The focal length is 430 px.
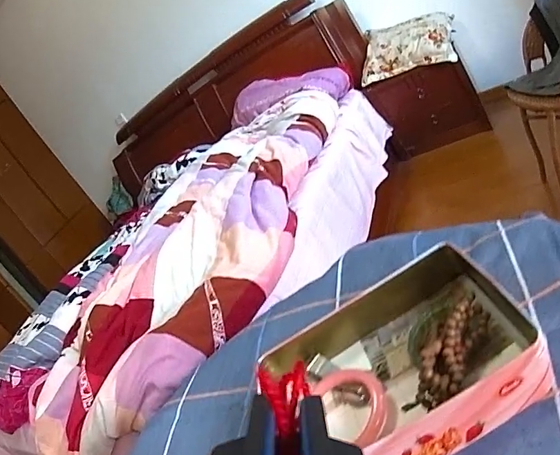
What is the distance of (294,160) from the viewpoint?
1.333 m

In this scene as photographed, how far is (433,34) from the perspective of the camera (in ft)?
5.871

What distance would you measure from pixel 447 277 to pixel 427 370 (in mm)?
127

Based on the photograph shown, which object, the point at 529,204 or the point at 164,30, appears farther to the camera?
the point at 164,30

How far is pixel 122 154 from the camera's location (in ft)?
9.821

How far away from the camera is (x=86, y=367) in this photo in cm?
89.1

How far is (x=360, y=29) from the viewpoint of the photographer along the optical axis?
83.90 inches

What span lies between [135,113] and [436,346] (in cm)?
307.5

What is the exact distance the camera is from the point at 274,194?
43.31 inches

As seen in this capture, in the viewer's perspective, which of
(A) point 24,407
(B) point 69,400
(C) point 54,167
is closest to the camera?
(B) point 69,400

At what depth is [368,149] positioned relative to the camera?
1.739 m

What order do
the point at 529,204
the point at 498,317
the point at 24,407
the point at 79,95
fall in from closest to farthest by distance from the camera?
the point at 498,317 → the point at 24,407 → the point at 529,204 → the point at 79,95

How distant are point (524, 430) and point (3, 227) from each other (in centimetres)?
346.5

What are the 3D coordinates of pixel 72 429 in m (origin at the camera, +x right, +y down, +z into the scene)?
(-0.484, 0.446, 0.813)

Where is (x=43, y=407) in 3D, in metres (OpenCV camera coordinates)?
(-0.641, 0.455, 0.932)

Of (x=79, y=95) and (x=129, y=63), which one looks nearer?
(x=129, y=63)

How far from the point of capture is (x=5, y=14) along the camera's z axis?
2715mm

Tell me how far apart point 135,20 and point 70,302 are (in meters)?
2.068

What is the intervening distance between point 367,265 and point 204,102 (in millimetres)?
2341

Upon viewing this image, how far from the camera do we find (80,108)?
121.05 inches

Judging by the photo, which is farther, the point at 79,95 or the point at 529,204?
the point at 79,95

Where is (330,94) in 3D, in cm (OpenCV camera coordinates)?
(22.7, -62.0, 188.8)

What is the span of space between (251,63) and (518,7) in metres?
1.528
